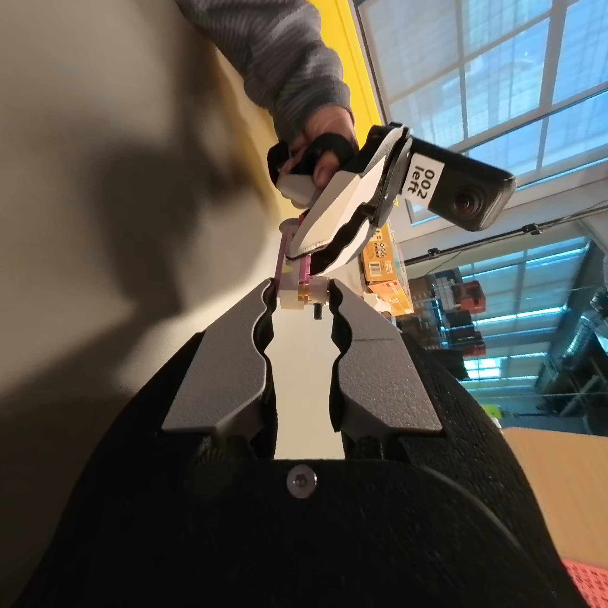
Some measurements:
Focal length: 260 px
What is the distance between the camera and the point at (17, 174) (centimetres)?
9

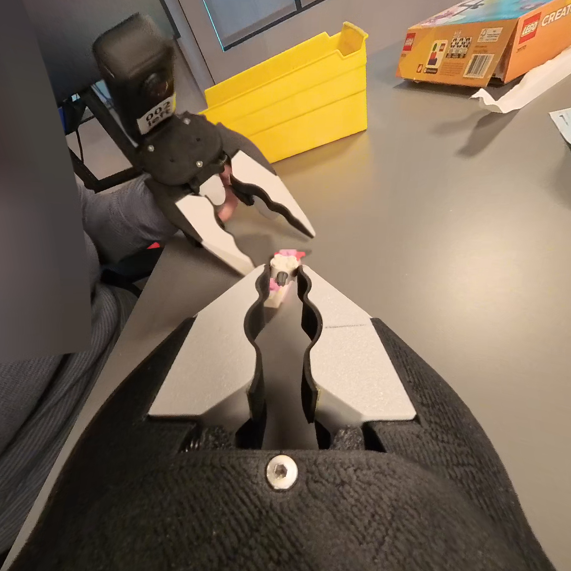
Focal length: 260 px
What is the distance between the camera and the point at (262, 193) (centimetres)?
24

